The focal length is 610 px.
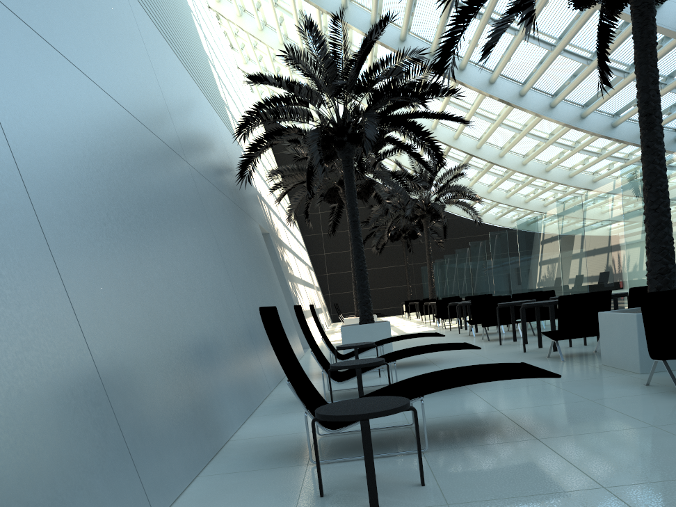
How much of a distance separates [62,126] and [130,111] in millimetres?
2153

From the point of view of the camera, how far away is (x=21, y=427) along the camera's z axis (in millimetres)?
2415

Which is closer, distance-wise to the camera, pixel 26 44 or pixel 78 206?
pixel 78 206

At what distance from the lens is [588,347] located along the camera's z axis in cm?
925

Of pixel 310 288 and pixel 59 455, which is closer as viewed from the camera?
pixel 59 455

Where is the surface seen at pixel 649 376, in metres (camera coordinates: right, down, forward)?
(2.93, 1.14, 5.57)

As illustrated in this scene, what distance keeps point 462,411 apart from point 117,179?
11.7 feet

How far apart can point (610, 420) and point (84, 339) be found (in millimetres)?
3714

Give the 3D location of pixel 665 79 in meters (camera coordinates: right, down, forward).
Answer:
(8.15, -4.24, 16.10)

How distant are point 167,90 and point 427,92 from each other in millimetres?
5645

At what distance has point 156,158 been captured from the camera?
266 inches

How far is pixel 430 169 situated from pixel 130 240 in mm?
10096

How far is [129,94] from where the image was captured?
6.64 m

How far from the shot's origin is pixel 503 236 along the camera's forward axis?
17.8 m

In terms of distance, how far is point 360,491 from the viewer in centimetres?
338

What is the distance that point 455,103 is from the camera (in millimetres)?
22105

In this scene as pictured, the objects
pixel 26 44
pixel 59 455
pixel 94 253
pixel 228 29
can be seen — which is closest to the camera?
pixel 59 455

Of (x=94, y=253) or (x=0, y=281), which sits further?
(x=94, y=253)

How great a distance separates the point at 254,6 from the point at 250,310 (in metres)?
17.5

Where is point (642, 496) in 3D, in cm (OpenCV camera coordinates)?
(150, 118, 280)

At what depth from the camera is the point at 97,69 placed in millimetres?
5786

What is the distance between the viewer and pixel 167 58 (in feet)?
33.4

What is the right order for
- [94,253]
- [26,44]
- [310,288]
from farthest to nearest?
[310,288] > [26,44] > [94,253]
